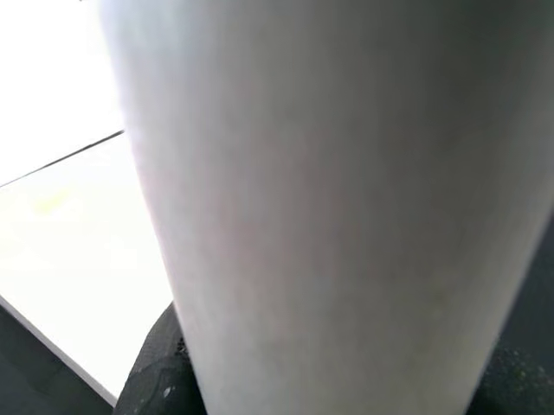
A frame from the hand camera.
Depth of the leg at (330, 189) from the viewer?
Around 1.7 inches.
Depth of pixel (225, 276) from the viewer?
Around 2.1 inches.
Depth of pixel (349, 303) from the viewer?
Around 2.0 inches.
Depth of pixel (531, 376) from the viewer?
Around 2.4 inches.
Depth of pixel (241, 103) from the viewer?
Around 1.6 inches.
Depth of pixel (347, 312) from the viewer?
Around 2.0 inches.
